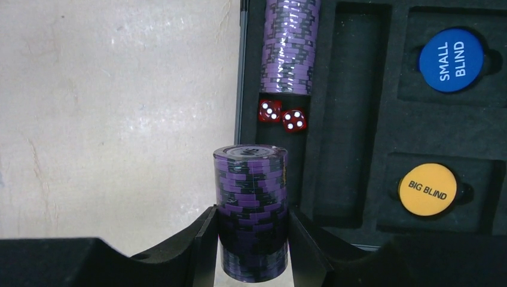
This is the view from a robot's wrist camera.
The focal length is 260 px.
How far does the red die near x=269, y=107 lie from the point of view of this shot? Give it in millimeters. Along the camera's viewing axis, the red die near x=269, y=107 is 207 millimeters out.
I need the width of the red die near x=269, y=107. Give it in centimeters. A grasp on the red die near x=269, y=107 requires a jaw opening of about 2 centimeters.
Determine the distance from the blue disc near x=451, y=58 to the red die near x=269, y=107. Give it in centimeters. The real-world distance between the blue disc near x=451, y=58 and the red die near x=269, y=107 is approximately 15 centimeters.
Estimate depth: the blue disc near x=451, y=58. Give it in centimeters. The distance between the lens and the blue disc near x=451, y=58 is 20 centimeters.
